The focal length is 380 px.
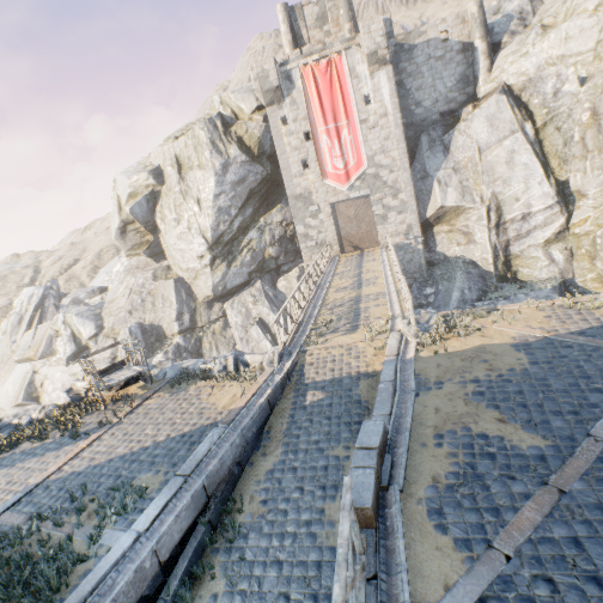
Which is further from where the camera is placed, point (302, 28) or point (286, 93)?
point (302, 28)

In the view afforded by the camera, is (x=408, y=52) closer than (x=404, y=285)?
No

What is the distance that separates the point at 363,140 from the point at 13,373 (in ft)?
120

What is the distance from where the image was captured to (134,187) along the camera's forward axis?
34501 millimetres

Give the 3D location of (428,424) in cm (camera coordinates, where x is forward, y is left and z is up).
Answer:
(780, -250, -242)

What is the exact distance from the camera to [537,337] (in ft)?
33.3

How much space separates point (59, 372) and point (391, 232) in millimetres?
30780

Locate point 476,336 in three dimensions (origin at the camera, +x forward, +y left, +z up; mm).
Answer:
(11030, -4861, -972)

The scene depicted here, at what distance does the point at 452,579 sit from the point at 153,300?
33.2 metres

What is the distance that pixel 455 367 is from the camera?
9.66m

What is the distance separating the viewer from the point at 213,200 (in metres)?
29.9

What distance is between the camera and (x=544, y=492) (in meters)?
5.72

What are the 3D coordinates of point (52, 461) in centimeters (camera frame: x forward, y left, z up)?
(972, 654, -417)

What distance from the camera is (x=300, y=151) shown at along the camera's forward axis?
28232mm

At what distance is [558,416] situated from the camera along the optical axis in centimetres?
719

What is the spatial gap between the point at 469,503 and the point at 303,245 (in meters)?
25.7

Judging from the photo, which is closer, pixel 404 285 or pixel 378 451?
pixel 378 451

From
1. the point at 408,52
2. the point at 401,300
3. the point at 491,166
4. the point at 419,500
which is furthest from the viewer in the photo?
the point at 408,52

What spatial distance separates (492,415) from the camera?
25.0ft

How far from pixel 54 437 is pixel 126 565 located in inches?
267

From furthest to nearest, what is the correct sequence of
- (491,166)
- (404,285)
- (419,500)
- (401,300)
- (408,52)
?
(408,52)
(491,166)
(401,300)
(404,285)
(419,500)

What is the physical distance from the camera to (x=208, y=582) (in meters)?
6.84

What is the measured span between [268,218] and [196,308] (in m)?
10.0
